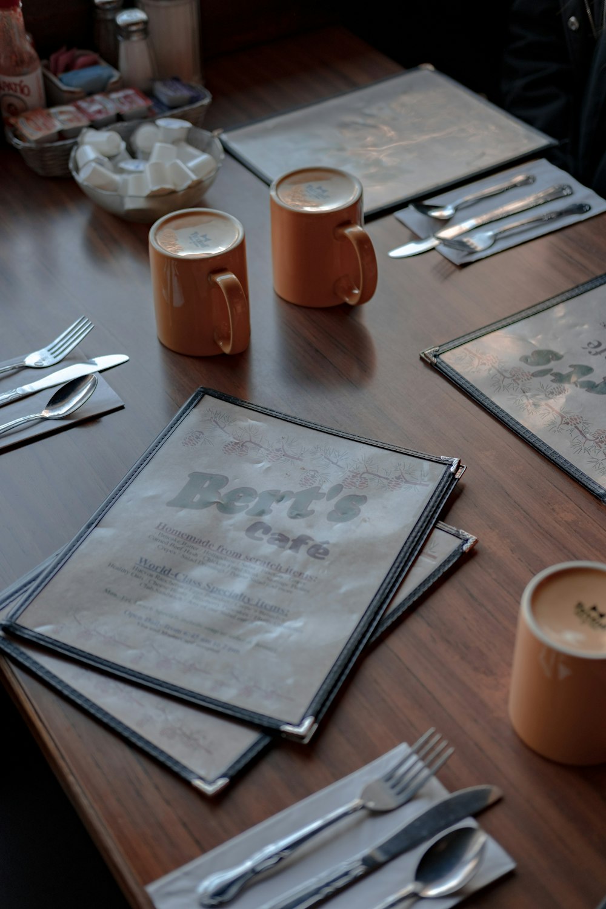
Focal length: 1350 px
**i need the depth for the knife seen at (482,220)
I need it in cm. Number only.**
126.6

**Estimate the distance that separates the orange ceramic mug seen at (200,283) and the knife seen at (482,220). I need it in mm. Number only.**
311

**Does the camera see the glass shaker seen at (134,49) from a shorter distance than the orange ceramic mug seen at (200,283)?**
no

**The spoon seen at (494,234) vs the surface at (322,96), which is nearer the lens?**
spoon seen at (494,234)

